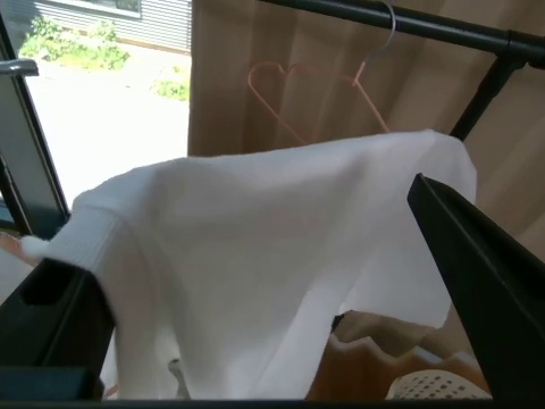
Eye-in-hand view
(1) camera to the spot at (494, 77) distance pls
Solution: Around 45.7cm.
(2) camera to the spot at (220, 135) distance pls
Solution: Around 57.8cm.
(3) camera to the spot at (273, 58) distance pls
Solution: Around 49.6cm.
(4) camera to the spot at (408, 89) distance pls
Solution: Around 49.2cm.
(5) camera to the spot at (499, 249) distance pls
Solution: Around 10.7cm.
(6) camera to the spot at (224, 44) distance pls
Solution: Around 48.4cm.
